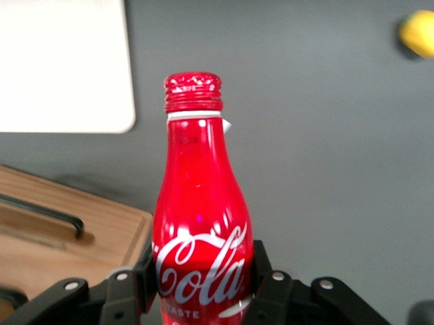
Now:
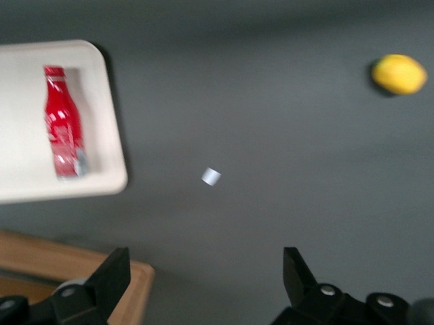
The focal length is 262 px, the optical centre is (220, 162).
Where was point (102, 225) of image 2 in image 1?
[104, 167]
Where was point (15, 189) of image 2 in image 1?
[12, 121]
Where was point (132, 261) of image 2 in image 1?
[132, 207]
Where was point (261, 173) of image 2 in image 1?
[272, 127]
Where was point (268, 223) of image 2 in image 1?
[273, 178]
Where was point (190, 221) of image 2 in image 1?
hidden
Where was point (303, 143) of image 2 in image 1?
[318, 99]
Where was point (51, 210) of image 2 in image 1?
[50, 147]
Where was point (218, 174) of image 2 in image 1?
[228, 123]
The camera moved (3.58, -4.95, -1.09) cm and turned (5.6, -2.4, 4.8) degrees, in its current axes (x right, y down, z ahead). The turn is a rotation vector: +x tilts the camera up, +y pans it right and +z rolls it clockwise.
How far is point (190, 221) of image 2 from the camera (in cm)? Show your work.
Same point in image 1: hidden, so can't triangulate
Estimated depth ≈ 52.9 cm
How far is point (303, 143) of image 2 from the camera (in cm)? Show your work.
Same point in image 1: (318, 99)
Lens distortion: small
With the camera's turn undone = (318, 99) rotated by (-5.6, 2.4, -4.8) degrees = (324, 116)
Parallax in y = 116 − 143 = -27 px
Pixels from centre = 116 − 162 = -46 px
Depth = (focal length × move down − pixels from centre × move ahead) / parallax = (262 × (-4.95) − (-46) × (-1.09)) / (-27) = (-1296.9 − 50.14) / (-27) = -1347.04 / (-27) = 49.9 cm
